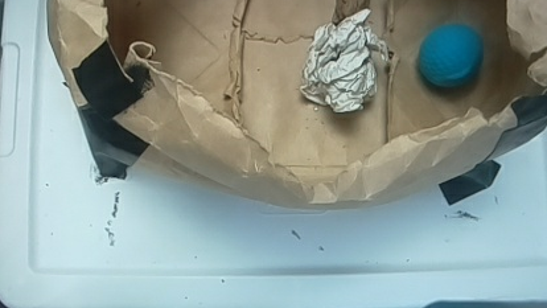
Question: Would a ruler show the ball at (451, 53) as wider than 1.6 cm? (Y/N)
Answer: Y

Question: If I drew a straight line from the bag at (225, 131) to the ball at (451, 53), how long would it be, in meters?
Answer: 0.18

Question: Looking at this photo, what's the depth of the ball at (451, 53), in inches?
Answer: 11

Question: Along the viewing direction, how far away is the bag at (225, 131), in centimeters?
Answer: 18

